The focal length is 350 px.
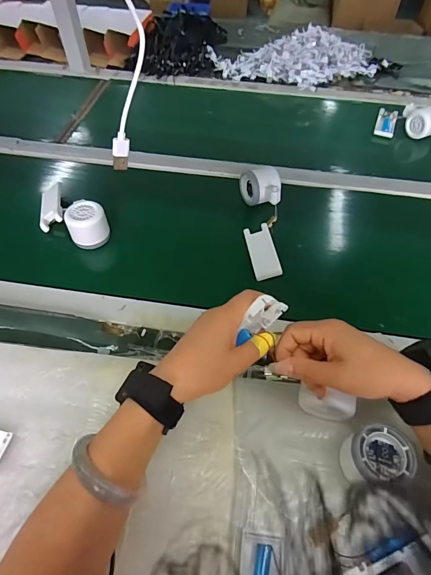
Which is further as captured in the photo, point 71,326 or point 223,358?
point 71,326

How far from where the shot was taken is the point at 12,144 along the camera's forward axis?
71.2 centimetres

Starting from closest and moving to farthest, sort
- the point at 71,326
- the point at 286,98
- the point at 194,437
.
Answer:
1. the point at 194,437
2. the point at 71,326
3. the point at 286,98

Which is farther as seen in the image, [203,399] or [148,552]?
[203,399]

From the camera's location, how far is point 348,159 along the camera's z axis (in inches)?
31.67

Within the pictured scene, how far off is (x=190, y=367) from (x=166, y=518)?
0.161 metres

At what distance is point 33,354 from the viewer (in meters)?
0.436

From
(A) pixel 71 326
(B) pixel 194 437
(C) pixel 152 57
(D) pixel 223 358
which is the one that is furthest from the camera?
(C) pixel 152 57

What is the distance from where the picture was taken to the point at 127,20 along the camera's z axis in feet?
3.118

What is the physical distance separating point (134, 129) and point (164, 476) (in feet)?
2.751

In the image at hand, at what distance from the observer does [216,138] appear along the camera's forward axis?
88.6 centimetres

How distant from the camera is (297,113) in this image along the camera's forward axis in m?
0.810

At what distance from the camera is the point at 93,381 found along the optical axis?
0.414 m

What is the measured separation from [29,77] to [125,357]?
3.180 feet

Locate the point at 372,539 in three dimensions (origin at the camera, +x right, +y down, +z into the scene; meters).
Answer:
(0.139, 0.223, 0.312)

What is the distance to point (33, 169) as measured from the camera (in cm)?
69.6

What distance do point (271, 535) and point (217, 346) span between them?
0.190m

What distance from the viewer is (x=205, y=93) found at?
858mm

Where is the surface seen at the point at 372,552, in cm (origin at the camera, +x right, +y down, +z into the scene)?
(13.6, 23.0, 30.7)

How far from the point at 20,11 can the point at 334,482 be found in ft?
4.695

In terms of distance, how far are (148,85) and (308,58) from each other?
0.405 m

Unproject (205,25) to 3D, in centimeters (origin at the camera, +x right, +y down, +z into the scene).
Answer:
(-3.1, -76.6, 103.5)
